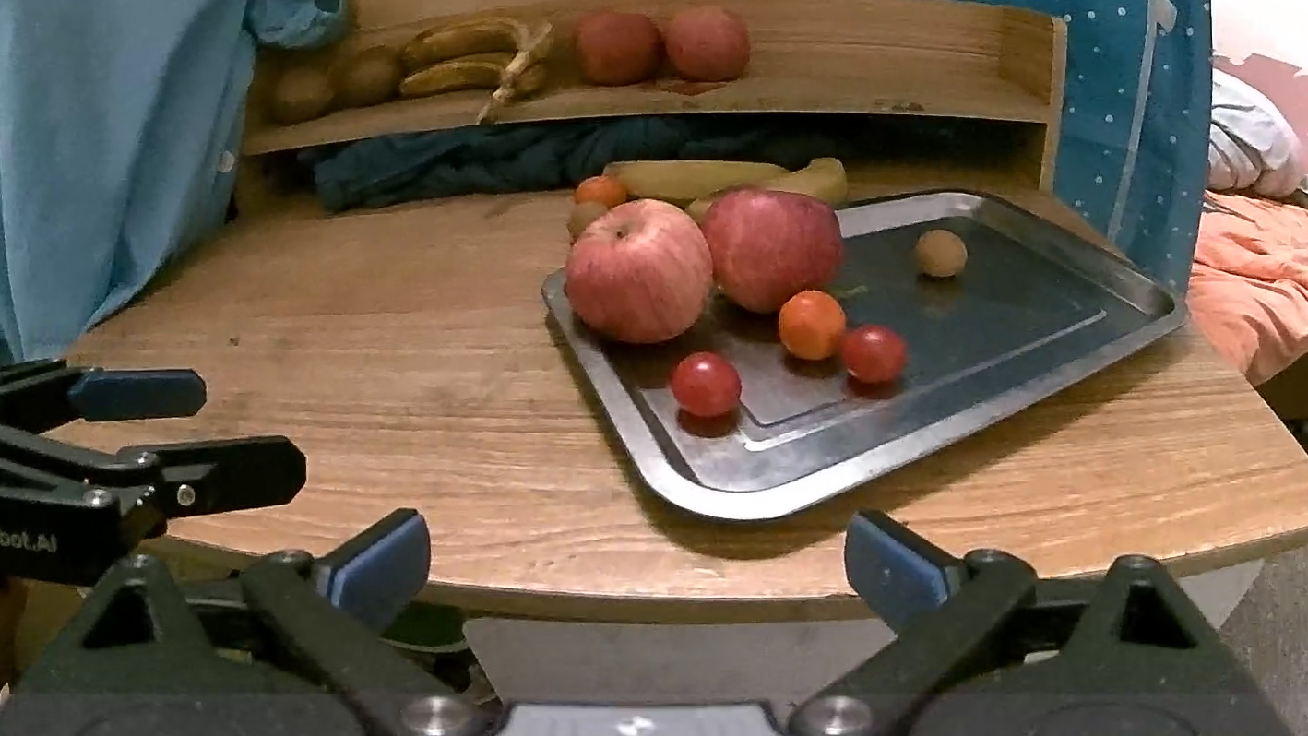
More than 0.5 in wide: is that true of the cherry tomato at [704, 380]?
Yep
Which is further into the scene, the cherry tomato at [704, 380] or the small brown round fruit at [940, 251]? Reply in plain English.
The more distant is the small brown round fruit.
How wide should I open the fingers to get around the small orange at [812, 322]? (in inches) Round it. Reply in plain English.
1 in or so.
